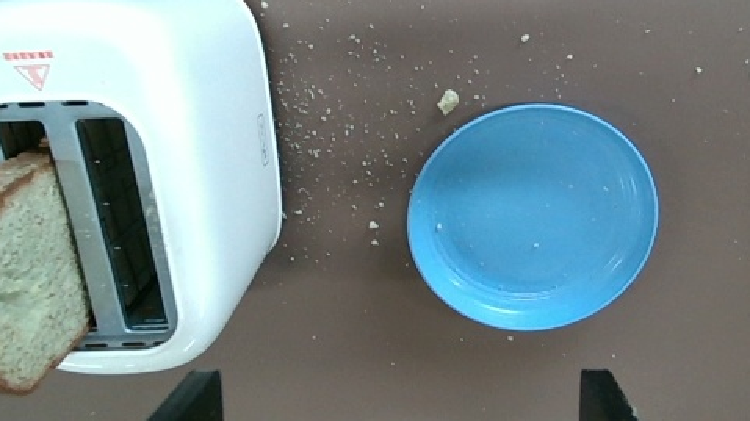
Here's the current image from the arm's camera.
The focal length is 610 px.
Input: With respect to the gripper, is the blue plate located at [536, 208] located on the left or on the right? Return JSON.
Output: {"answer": "right"}
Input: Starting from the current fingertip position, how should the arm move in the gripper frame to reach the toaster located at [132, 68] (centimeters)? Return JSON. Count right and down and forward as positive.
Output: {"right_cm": -14.2, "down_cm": -9.2, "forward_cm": 14.1}
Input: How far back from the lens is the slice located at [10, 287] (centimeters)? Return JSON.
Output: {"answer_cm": 29.1}
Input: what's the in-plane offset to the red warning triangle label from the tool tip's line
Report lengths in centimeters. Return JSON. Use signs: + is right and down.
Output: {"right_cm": -18.9, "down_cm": -9.0}
